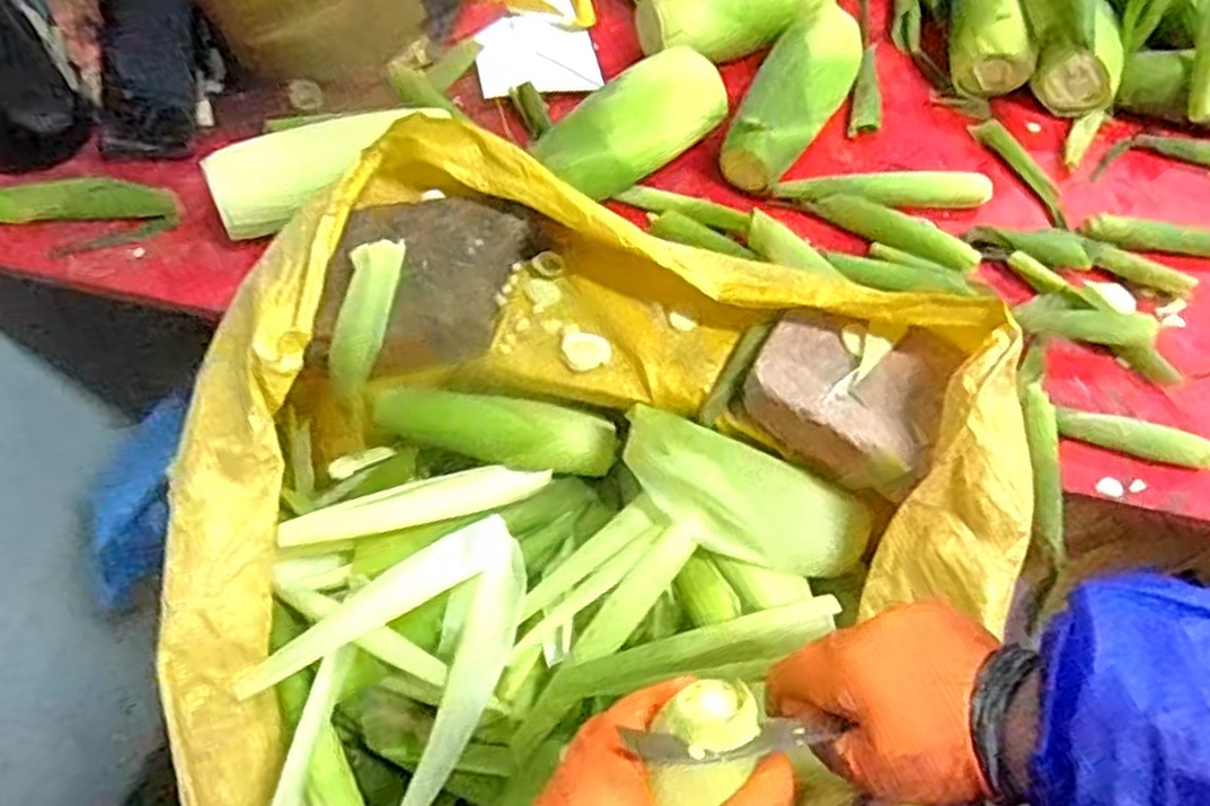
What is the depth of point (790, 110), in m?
0.69
